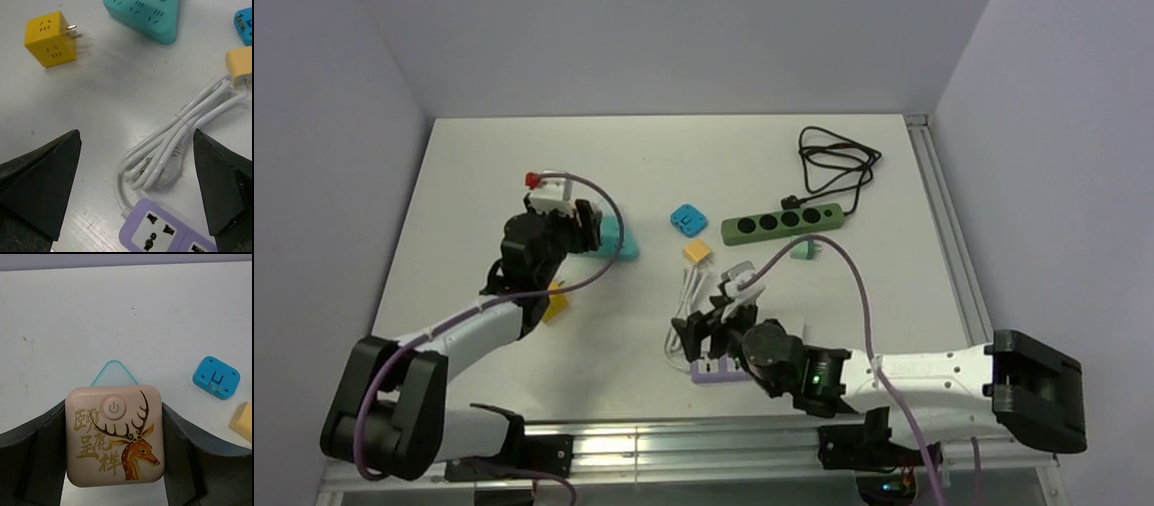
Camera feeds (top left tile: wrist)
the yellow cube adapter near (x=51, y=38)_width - 0.08 m.
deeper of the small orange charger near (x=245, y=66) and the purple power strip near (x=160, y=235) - The small orange charger.
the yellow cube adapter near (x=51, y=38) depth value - 0.35 m.
